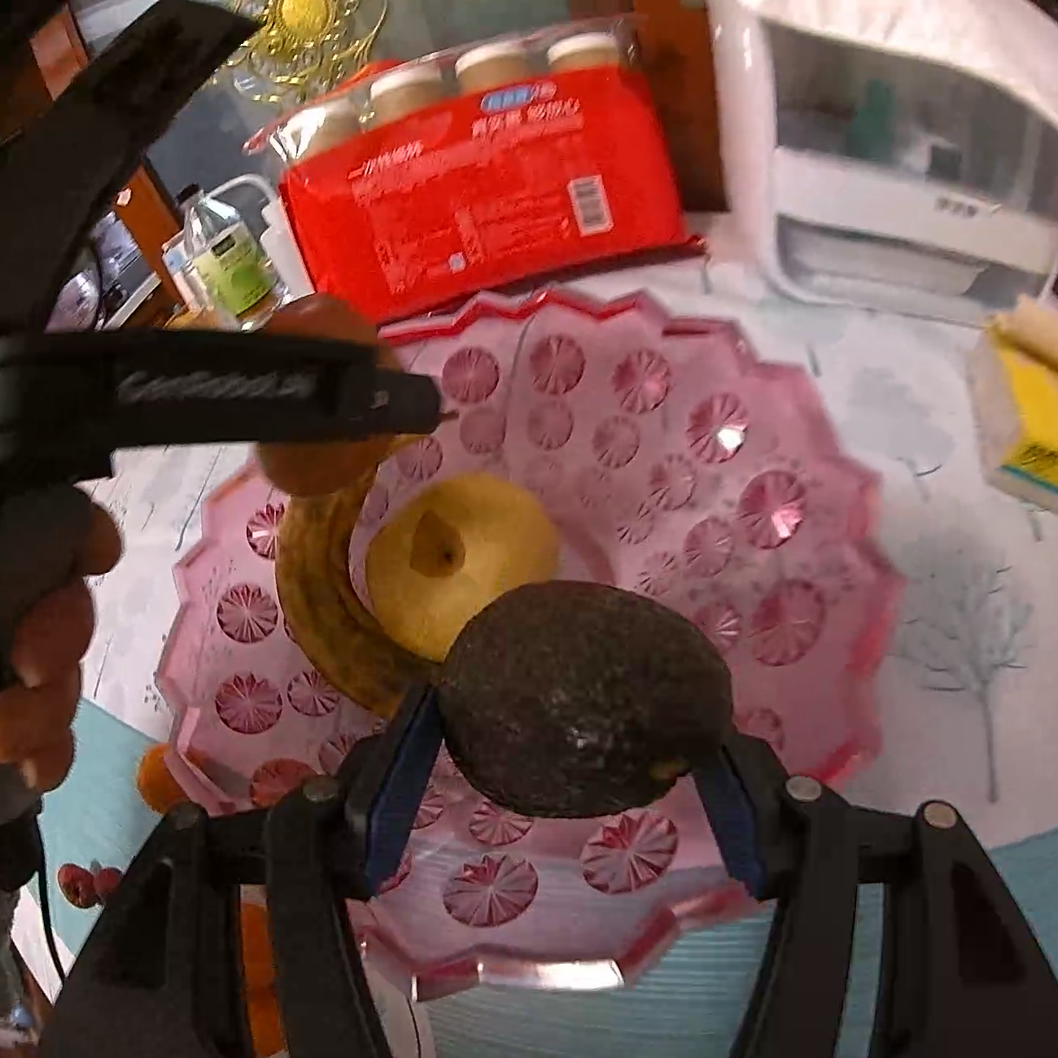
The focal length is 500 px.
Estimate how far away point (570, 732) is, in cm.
7.5
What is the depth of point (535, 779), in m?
0.081
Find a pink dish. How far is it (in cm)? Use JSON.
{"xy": [691, 475], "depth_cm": 19.7}
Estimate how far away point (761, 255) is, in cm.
26.9
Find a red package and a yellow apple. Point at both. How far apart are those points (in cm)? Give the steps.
Red package: at (465, 196), depth ≈ 26.6 cm
Yellow apple: at (474, 538), depth ≈ 16.3 cm
Difference across the image ≈ 24.1 cm
Depth difference = 26.6 - 16.3 = 10.3 cm
Total distance = sqrt(difference across the image^2 + depth difference^2) = sqrt(24.1^2 + 10.3^2) = 26.2 cm
